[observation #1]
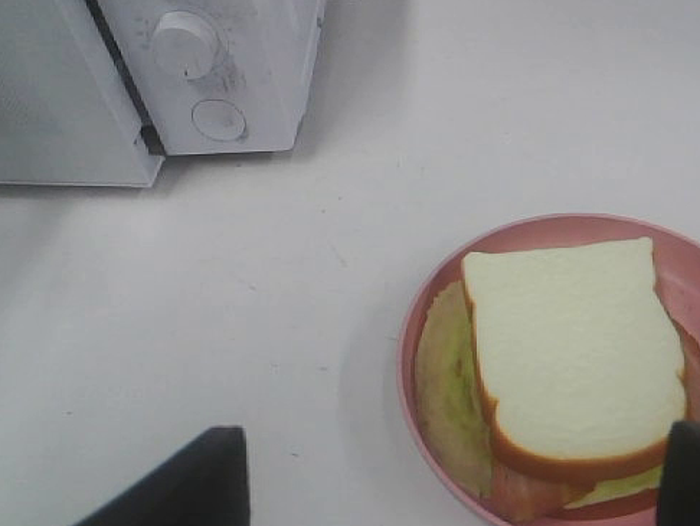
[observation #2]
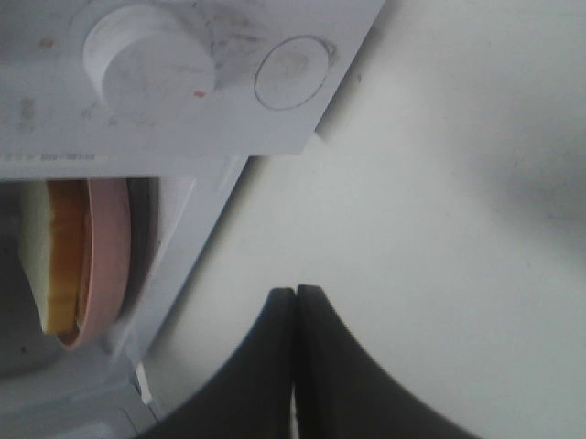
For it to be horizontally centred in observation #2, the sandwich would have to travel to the right.
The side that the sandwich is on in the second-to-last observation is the right.
